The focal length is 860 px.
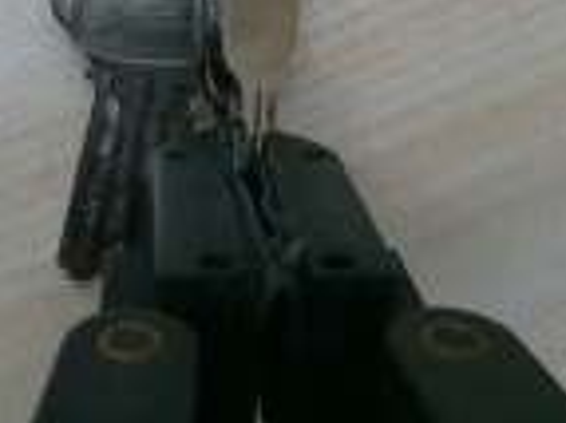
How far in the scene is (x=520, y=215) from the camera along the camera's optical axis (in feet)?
0.448

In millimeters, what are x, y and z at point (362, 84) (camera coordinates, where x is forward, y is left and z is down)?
(132, -12, -19)

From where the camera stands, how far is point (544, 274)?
13.8 cm

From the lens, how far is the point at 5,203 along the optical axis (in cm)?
13.0

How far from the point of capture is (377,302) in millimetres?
80

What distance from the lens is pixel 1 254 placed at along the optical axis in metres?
0.131

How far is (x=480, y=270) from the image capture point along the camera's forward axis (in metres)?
0.137

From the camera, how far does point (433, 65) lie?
133mm

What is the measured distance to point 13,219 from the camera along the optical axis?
131mm

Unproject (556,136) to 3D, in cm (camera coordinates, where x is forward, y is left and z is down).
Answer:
(13.6, -4.1, -1.2)

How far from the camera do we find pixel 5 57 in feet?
0.418
